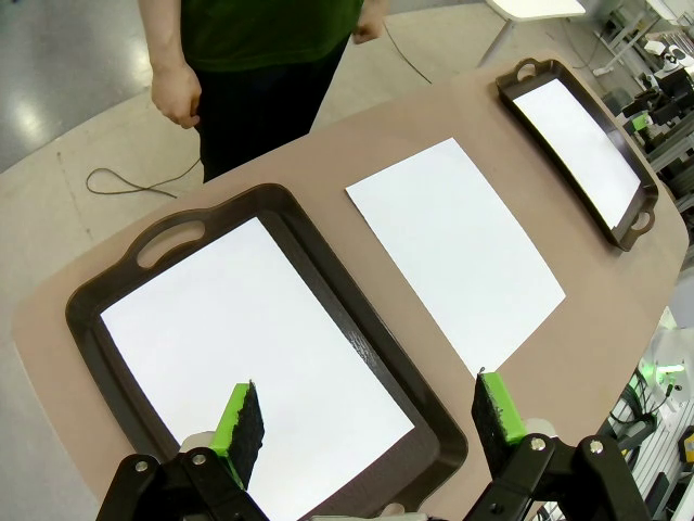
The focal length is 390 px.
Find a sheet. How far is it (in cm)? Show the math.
Location: (483, 281)
Opposite edges: (400, 161), (523, 340)
Apparent span = √((523 − 400)² + (340 − 161)²) = 217 px
Actual span ≈ 29.6 cm
Distance from the camera = focal length × actual span / apparent span = 390 × 29.6 / 217 = 53.2 cm
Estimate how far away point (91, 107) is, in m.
1.35
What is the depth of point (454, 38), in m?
2.06
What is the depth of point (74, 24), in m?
1.46
